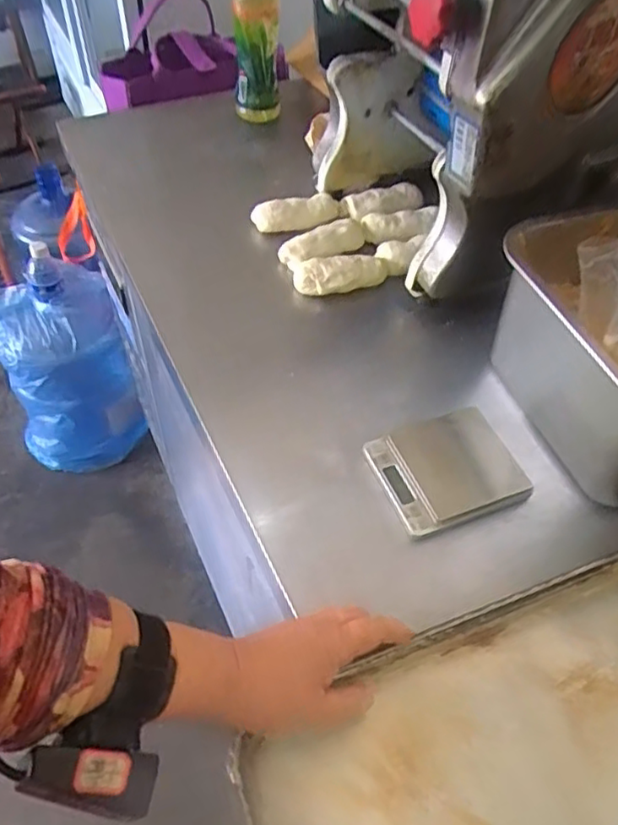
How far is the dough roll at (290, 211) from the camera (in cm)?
81.6
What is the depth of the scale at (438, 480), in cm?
58.3
